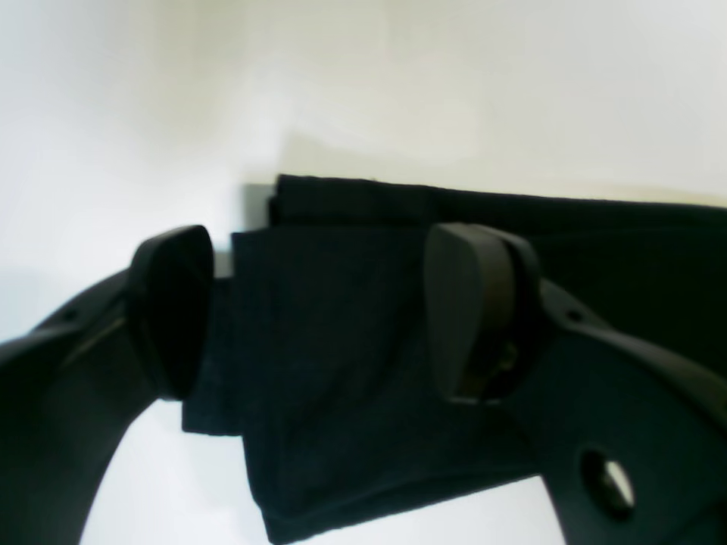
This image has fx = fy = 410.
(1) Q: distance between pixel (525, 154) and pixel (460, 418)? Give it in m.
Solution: 0.127 m
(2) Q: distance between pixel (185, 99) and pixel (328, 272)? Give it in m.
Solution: 0.095 m
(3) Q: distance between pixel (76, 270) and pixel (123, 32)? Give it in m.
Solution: 0.099 m
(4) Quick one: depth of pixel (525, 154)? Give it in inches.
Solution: 8.1 in
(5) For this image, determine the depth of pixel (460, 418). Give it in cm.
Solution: 17.7 cm
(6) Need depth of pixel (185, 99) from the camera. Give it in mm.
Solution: 166 mm
